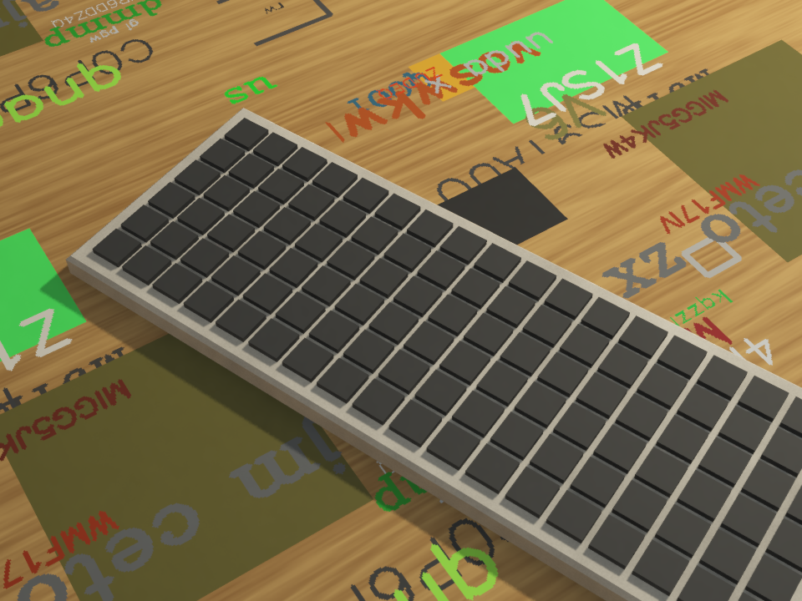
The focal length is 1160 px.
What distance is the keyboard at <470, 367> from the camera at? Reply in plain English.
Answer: Estimated at 50.0 cm.
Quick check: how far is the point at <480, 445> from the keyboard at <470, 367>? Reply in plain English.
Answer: Straight line: 3.8 cm.
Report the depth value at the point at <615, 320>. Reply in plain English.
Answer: It's roughly 51.6 cm from the lens.
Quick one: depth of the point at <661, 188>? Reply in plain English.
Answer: It's 59.1 cm away.
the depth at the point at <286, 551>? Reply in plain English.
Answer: Estimated at 46.4 cm.
